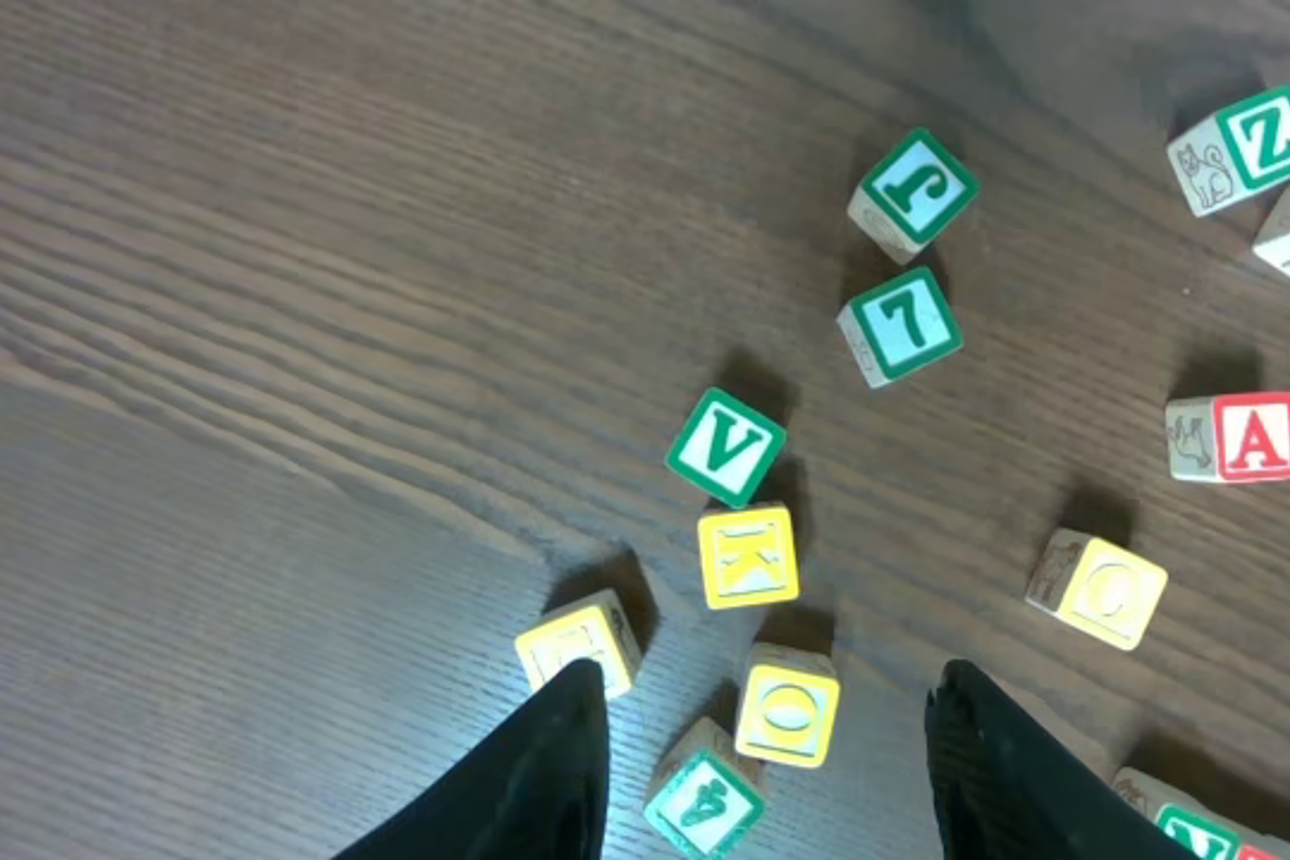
> Wider than 1.7 centimetres? I mean the yellow block @ (748, 562).
a) Yes
b) No
a) Yes
> Quick check: how far is the yellow-edged block @ (791, 691) from the yellow block @ (748, 562)?
a) 2.4 centimetres
b) 4.4 centimetres
b) 4.4 centimetres
